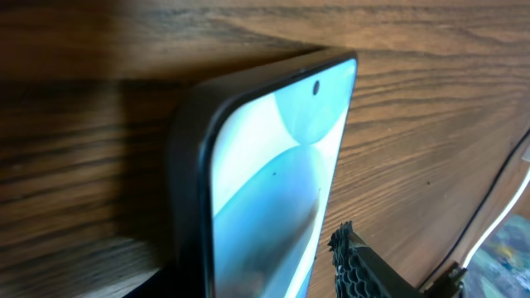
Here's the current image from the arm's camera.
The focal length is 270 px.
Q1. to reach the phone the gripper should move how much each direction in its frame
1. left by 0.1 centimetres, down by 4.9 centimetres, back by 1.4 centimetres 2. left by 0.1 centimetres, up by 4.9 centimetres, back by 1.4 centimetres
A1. 2.

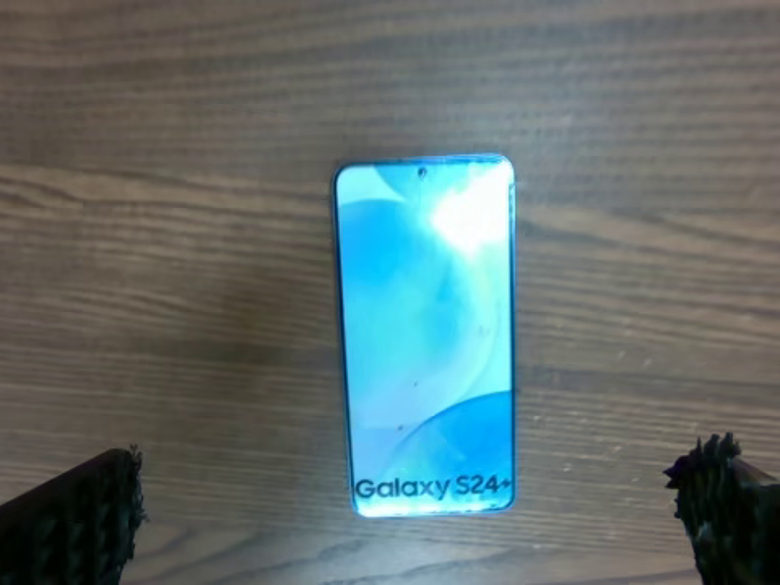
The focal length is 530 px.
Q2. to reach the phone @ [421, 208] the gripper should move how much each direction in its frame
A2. right by 1.1 centimetres, up by 0.6 centimetres, forward by 14.5 centimetres

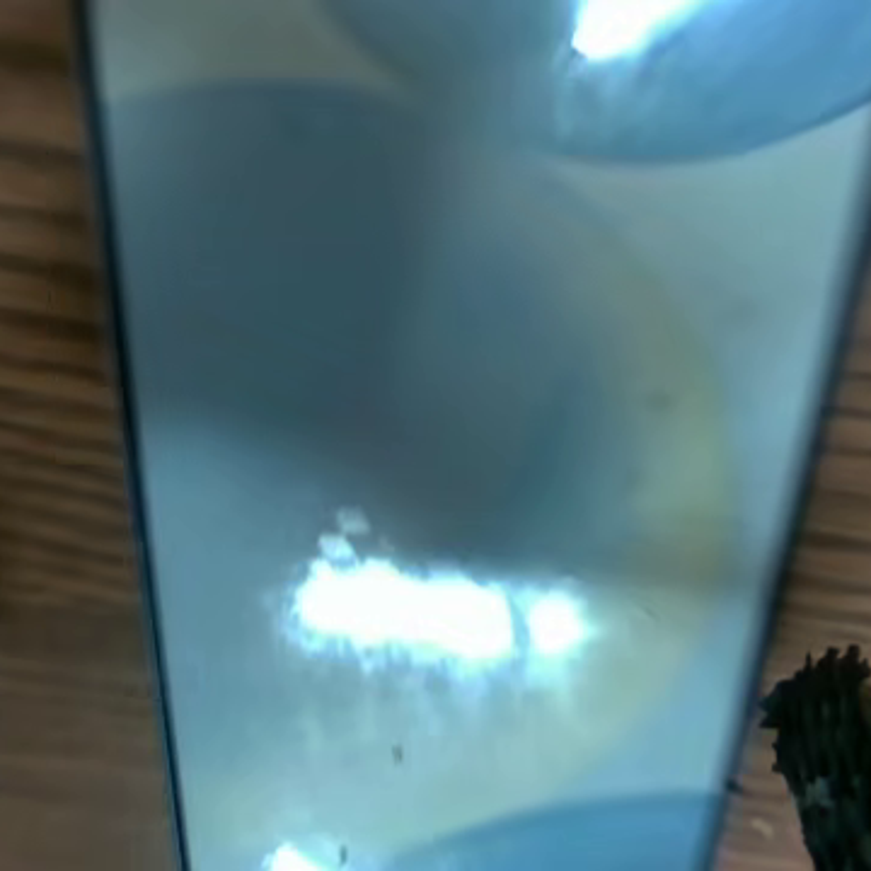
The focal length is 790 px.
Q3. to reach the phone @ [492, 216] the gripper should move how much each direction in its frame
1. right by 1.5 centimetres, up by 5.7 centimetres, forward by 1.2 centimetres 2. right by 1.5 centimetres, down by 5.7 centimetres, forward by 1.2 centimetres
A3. 1.

